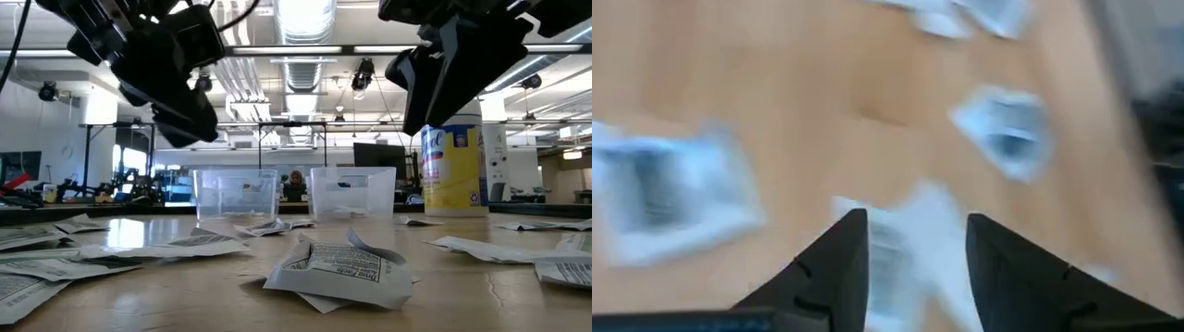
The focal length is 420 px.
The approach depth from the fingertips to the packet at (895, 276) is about 7.1 cm.
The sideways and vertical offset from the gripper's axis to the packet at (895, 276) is 0.6 cm left and 6.6 cm down.
